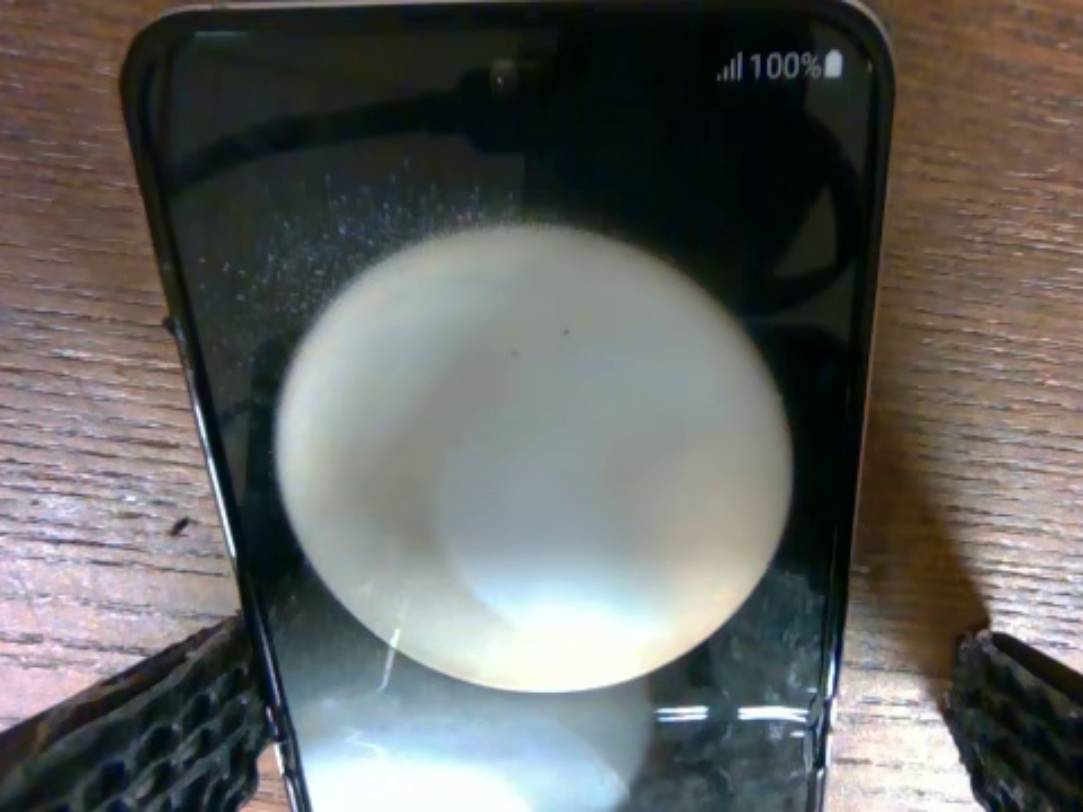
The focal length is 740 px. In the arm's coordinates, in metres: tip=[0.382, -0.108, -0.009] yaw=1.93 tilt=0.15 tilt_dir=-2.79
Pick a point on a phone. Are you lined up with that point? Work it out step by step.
Phone: at (641, 143)
Going straight down, the gripper lands at: (623, 666)
Gap right in the picture ≈ 0.001 m
Gap up in the picture ≈ 0.064 m
Picture right, in the arm's axes = (cos(yaw), sin(yaw)) = (cos(1.93), sin(1.93)) = (-0.352, 0.936)
Picture up, in the arm's axes = (-sin(yaw), cos(yaw)) = (-0.936, -0.352)
Move = gap right × picture right + gap up × picture up = 0.001 × (-0.352, 0.936) + 0.064 × (-0.936, -0.352) = (-0.060, -0.022) m
New position = tip + move = (0.382, -0.108) + (-0.060, -0.022) = (0.322, -0.130) m
Length of the move = √((-0.060)² + (-0.022)²) = 0.064 m
Lined up (within 0.02 m)? 0.064 ≥ 0.02, so no
